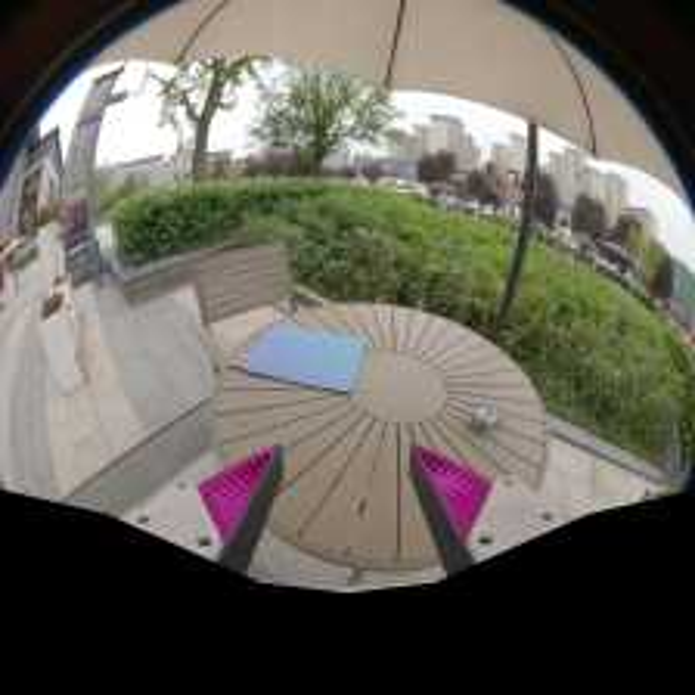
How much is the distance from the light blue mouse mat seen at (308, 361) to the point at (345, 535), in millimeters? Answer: 408mm.
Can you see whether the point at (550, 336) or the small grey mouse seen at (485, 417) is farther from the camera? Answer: The point at (550, 336).
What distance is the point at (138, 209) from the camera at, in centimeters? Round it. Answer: 199cm.
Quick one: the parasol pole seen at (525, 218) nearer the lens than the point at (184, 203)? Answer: Yep.
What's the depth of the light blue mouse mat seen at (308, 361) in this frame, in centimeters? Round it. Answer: 64cm.
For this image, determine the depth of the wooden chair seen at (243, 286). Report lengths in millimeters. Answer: 1132mm.
